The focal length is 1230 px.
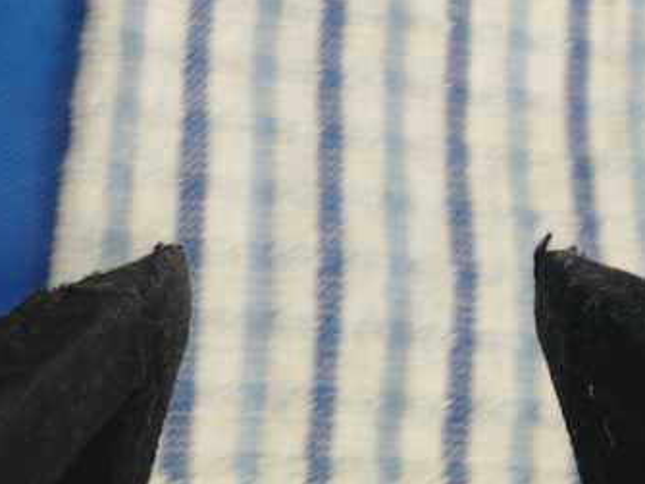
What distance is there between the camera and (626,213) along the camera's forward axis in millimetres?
265

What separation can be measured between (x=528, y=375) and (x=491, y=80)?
0.207 feet

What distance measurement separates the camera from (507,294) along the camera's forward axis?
255mm

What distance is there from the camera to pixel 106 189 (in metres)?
0.236

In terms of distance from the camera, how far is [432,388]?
0.813 feet

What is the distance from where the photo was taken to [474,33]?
0.263m

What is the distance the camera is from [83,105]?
23.8 cm

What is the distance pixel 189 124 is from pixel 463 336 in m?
0.070

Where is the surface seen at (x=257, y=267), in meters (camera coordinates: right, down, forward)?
(-0.013, 0.005, 0.242)

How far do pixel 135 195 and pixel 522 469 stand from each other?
0.096 meters

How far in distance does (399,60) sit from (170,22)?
0.048 metres

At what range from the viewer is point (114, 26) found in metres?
0.242

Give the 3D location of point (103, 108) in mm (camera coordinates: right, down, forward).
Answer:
(-43, -26, 239)

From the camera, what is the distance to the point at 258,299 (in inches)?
9.50

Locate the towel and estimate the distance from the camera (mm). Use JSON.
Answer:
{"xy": [387, 164], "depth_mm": 253}
